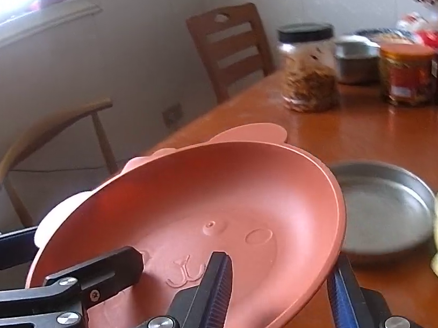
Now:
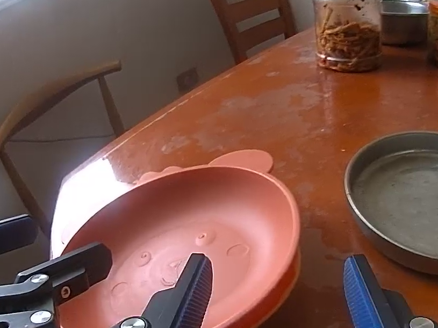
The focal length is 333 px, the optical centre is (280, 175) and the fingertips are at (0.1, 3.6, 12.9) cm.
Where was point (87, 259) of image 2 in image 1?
[116, 262]
